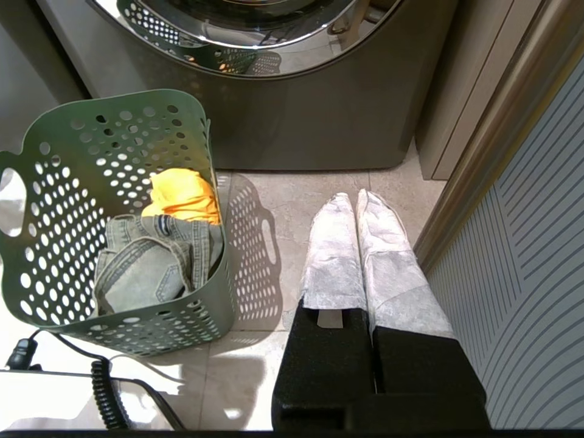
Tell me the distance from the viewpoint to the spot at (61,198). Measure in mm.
676
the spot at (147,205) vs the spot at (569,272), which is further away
spot at (147,205)
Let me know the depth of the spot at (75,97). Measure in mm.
847
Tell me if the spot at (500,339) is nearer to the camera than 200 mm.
no
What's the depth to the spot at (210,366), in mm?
733
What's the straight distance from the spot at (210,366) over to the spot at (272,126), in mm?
483
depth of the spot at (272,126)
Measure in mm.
818
